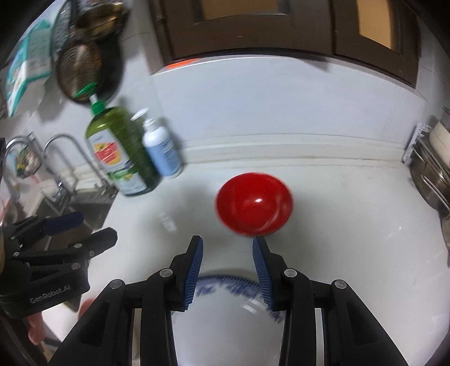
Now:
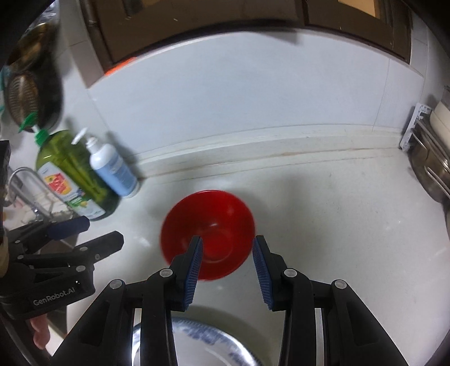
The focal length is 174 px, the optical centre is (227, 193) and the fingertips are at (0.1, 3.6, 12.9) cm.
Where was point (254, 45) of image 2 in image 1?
[295, 68]
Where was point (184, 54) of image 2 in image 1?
[241, 66]
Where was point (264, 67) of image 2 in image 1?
[300, 85]
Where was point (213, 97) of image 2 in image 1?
[258, 103]
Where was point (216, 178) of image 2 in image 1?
[250, 170]
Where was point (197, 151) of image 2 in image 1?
[237, 146]
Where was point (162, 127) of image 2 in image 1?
[213, 121]
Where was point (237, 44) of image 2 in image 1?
[283, 65]
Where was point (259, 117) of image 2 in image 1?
[291, 124]
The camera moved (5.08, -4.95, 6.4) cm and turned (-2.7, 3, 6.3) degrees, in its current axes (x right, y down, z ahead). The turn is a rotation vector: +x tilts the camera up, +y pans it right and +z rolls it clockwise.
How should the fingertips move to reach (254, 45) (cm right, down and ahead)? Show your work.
Match in image 1: (295, 68)
Lens distortion: too large to triangulate
Estimated depth ≈ 18.2 cm
Right of the camera ≈ 3.8 cm
Down from the camera ≈ -21.4 cm
From the fingertips = (right, down, depth) - fingertips = (3.8, -21.4, 18.2) - (0.1, 3.6, 12.9) = (3.7, -25.0, 5.3) cm
If I closed now, would that point be between the fingertips? no
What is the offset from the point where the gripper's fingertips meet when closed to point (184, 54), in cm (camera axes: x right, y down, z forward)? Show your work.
Match in image 1: (241, 66)
Lens distortion: too large to triangulate
Estimated depth ≈ 18.9 cm
Right of the camera ≈ -6.4 cm
Down from the camera ≈ -20.3 cm
From the fingertips = (right, down, depth) - fingertips = (-6.4, -20.3, 18.9) - (0.1, 3.6, 12.9) = (-6.5, -23.9, 6.0) cm
If I closed now, would that point be between the fingertips? no
